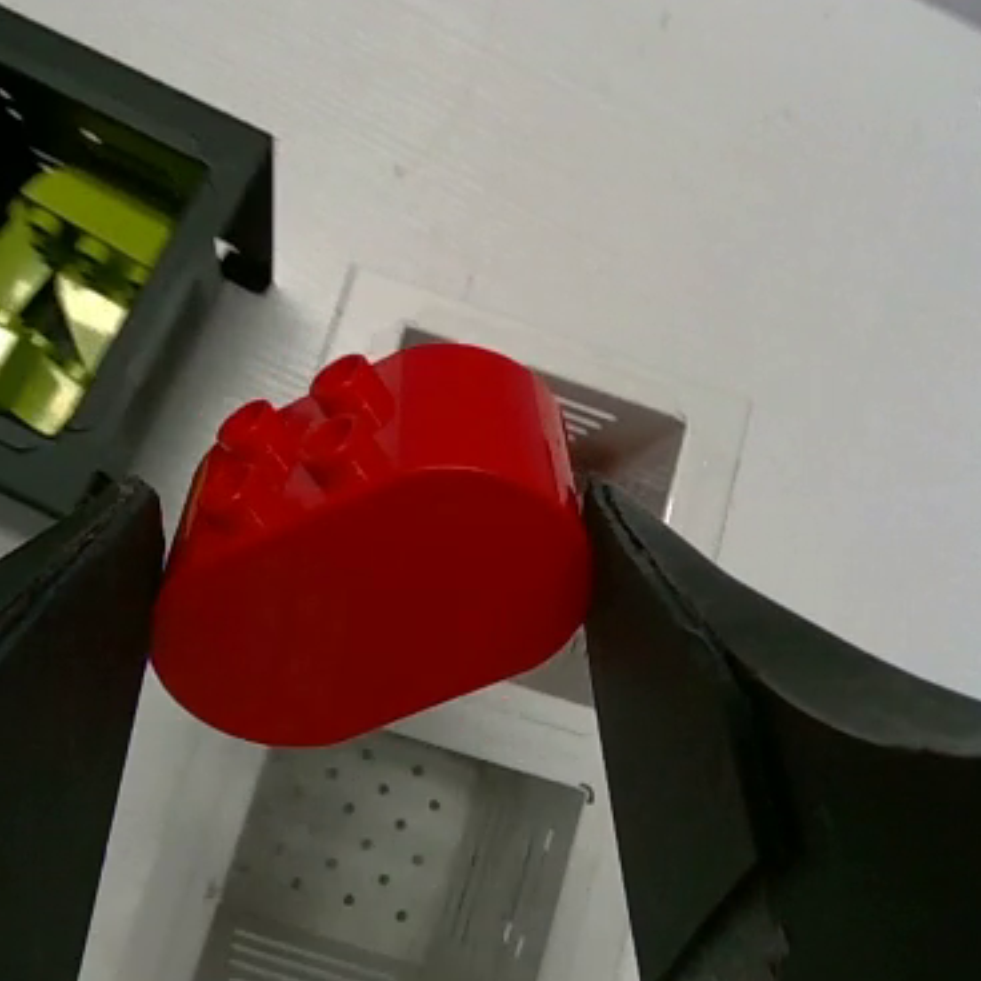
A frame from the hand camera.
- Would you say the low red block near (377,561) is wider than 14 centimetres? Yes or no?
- no
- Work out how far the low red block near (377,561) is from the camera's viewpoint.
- approximately 13.1 centimetres
